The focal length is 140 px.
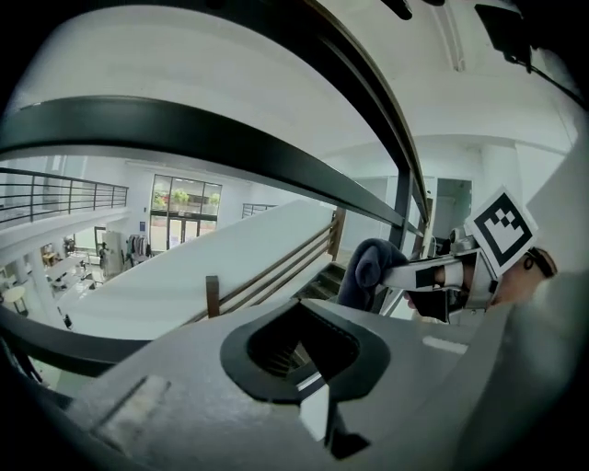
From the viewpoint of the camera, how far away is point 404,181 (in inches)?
13.77

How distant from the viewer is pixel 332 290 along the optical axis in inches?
80.01

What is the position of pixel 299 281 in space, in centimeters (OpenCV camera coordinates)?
(5.2, 80.1, 213.7)

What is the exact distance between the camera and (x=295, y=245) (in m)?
2.019

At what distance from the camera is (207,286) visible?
1289 mm

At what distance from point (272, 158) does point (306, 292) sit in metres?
2.227

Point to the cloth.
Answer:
(363, 268)

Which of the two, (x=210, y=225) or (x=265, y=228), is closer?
(x=265, y=228)

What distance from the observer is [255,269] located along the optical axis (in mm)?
1698

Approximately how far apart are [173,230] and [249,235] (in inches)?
286.18

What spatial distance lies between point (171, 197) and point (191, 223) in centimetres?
171.7

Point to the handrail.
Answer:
[368, 100]

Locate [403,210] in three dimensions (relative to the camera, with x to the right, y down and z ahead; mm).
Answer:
(319, -61, 353)

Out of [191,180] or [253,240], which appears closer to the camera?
[253,240]

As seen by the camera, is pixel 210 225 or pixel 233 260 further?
pixel 210 225

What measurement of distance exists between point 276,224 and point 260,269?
0.623 m

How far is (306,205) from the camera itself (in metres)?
2.045

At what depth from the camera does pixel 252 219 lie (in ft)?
5.256

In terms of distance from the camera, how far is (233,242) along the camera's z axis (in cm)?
149.8
